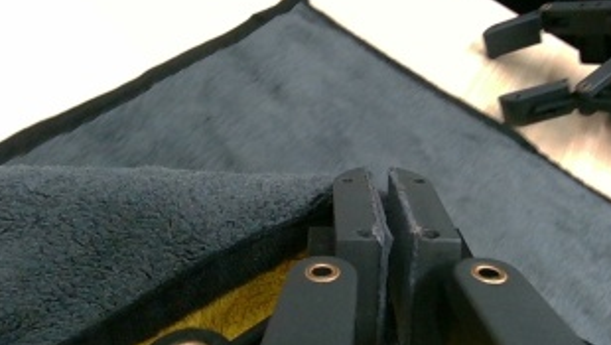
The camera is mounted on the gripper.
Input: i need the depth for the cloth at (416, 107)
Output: Approximately 260 millimeters.
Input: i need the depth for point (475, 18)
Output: Approximately 361 millimeters.
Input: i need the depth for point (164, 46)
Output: Approximately 246 millimeters.
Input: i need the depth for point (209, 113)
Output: Approximately 220 millimeters.
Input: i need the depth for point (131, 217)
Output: Approximately 139 millimeters.
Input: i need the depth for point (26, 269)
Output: Approximately 124 millimeters.
